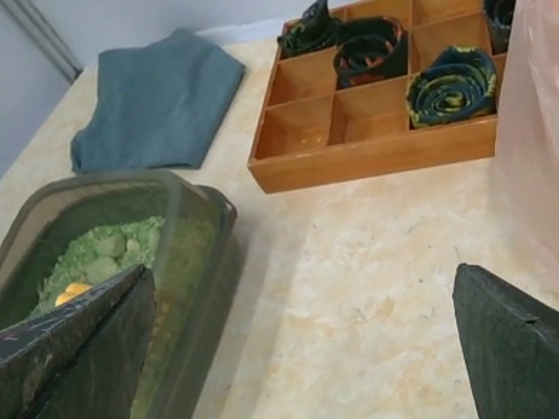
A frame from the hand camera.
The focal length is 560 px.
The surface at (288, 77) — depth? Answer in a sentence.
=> From where the picture was taken, the surface at (288, 77) is about 695mm away.
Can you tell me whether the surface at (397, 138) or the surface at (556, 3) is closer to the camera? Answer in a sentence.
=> Depth-wise, of the surface at (397, 138) and the surface at (556, 3), the nearer is the surface at (556, 3).
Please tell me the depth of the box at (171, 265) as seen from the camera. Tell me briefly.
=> The box at (171, 265) appears at a camera distance of 467mm.
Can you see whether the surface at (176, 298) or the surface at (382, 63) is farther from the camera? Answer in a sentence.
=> Comparing the surface at (382, 63) and the surface at (176, 298), the more distant object is the surface at (382, 63).
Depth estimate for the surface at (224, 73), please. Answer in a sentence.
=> In camera coordinates, the surface at (224, 73) has a depth of 791mm.
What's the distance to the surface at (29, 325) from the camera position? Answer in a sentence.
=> Relative to the camera, the surface at (29, 325) sits at a depth of 104mm.
